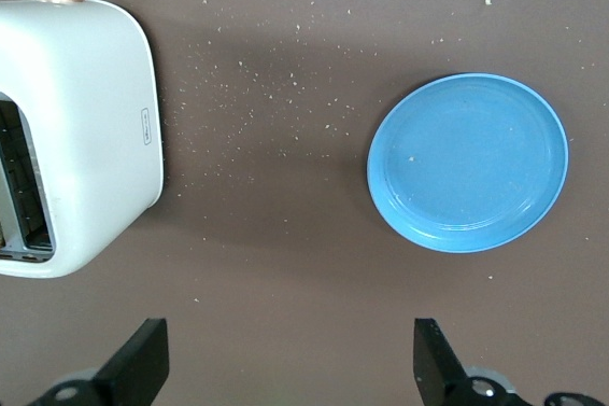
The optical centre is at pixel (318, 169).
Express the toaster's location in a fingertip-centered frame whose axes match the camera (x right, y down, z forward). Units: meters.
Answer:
(-0.178, -0.098, 0.142)
